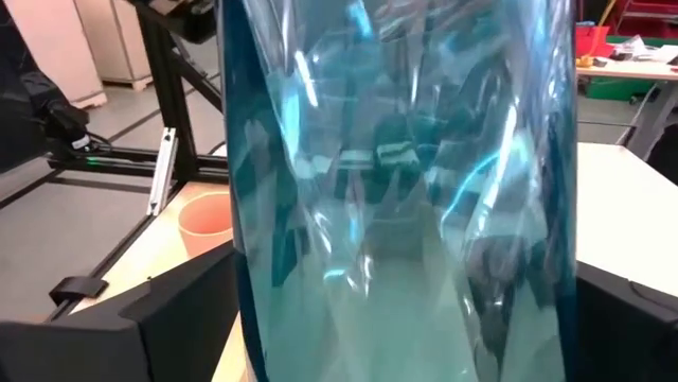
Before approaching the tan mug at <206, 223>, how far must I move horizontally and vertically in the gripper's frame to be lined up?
Move the gripper 161 mm left and 110 mm down.
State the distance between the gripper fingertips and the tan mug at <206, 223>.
My estimate: 317 mm.
